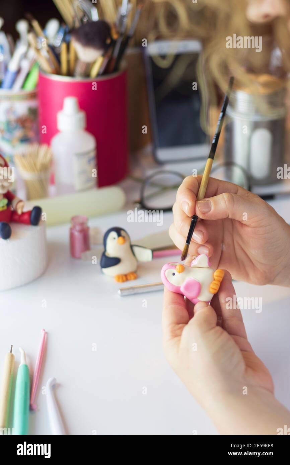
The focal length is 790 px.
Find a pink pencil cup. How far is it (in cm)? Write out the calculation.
Pixel: (98, 117)
Opposite edges: (43, 71), (127, 169)
Size in pixels = √((127 - 43)² + (169 - 71)²) = 129 px
True size ≈ 15.3 cm
Distance = focal length × true size / size in pixels = 790 × 15.3 / 129 = 93.7 cm
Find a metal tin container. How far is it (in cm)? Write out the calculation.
Pixel: (256, 133)
Opposite edges: (256, 94), (256, 184)
Size in pixels = 184 - 94 = 90 px
True size ≈ 10.8 cm
Distance = focal length × true size / size in pixels = 790 × 10.8 / 90 = 94.8 cm
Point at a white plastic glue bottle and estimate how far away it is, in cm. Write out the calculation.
Pixel: (73, 151)
Opposite edges: (70, 96), (75, 190)
Size in pixels = √((75 - 70)² + (190 - 96)²) = 94 px
True size ≈ 10.7 cm
Distance = focal length × true size / size in pixels = 790 × 10.7 / 94 = 89.9 cm
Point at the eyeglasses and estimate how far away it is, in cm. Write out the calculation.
Pixel: (171, 180)
Opposite edges: (140, 195), (245, 170)
Size in pixels = √((245 - 140)² + (195 - 170)²) = 108 px
True size ≈ 13.2 cm
Distance = focal length × true size / size in pixels = 790 × 13.2 / 108 = 96.6 cm
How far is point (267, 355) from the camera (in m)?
0.718
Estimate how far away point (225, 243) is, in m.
0.801
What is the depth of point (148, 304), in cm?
78.0
